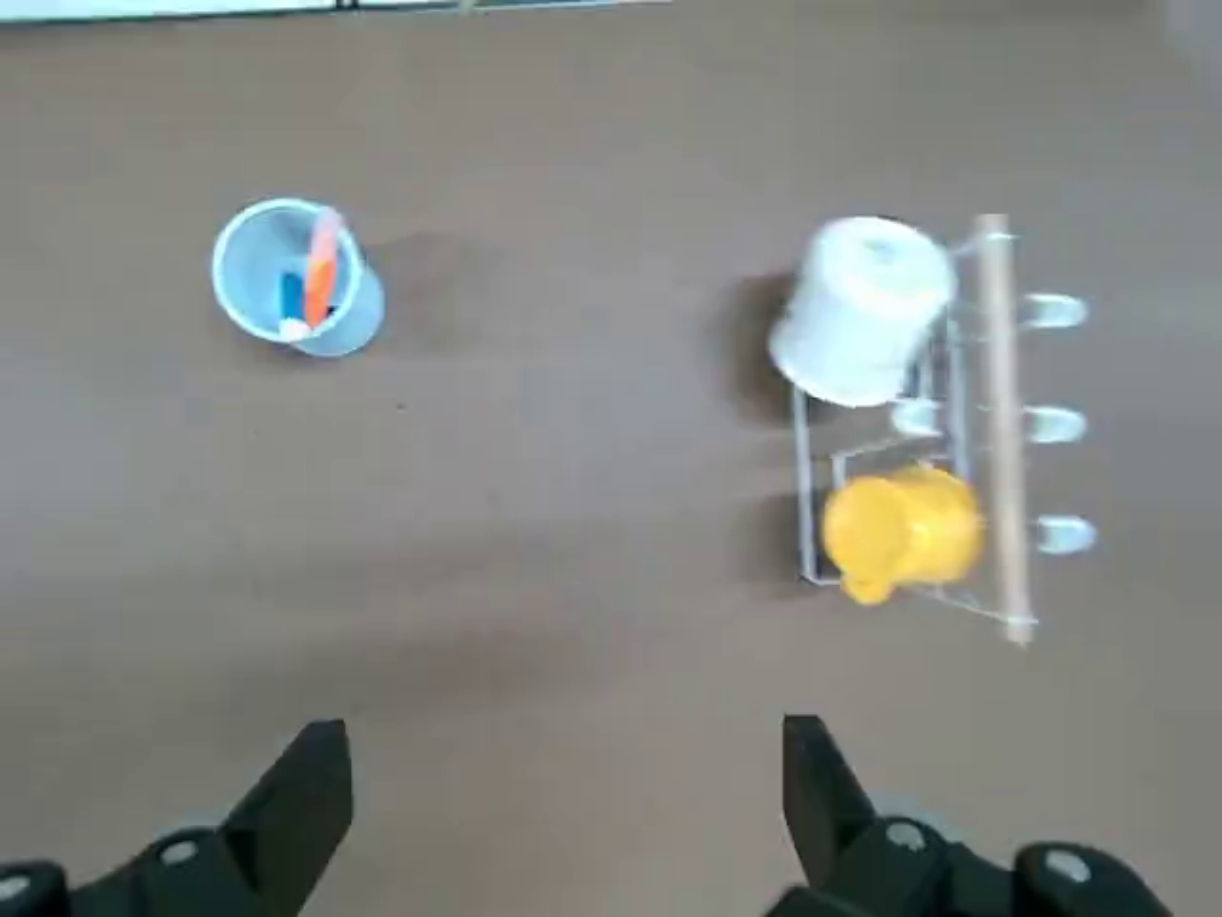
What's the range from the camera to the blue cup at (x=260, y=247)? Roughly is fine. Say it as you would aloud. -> forty-eight centimetres
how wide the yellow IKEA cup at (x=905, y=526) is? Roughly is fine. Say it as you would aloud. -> seven centimetres
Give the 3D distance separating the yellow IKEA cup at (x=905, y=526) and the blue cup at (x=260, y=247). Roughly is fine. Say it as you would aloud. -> forty-four centimetres
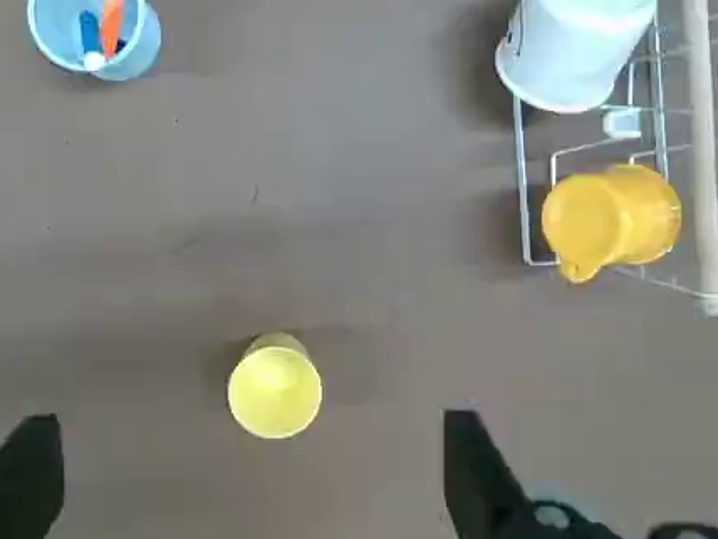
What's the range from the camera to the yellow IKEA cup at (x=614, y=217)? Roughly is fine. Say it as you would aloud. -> forty-four centimetres
